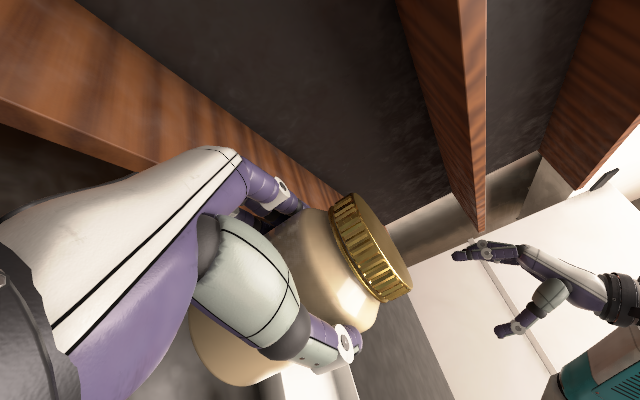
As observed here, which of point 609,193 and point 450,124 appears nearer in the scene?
point 450,124

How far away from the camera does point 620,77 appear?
0.517 m

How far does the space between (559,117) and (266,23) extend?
850 mm

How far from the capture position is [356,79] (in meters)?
0.478

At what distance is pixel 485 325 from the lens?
43.55 inches

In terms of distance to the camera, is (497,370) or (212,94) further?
(497,370)

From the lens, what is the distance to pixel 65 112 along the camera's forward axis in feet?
0.713

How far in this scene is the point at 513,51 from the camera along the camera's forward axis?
53.3cm

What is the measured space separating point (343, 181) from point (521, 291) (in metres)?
0.918

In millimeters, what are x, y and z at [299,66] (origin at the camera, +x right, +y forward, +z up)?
(-33, 425, 212)

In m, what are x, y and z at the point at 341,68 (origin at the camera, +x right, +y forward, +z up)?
(0.036, 0.451, 0.222)

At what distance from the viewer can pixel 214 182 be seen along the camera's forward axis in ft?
0.309

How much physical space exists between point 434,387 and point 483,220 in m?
0.586

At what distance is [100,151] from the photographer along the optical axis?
24.2 centimetres

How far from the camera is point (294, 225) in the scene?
6.22 inches

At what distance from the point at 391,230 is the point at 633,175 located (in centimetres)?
102.2

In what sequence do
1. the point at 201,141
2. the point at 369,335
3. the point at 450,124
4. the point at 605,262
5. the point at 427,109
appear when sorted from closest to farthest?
the point at 201,141 → the point at 450,124 → the point at 427,109 → the point at 369,335 → the point at 605,262

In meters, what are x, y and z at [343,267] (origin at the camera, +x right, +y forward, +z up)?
(0.013, 0.143, -0.036)

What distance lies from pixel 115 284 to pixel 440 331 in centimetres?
138.3

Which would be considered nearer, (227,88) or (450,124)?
(227,88)

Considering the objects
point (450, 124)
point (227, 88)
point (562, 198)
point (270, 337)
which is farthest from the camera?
point (562, 198)

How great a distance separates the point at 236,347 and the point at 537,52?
75.0 cm

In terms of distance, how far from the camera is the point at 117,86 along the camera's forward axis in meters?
0.278
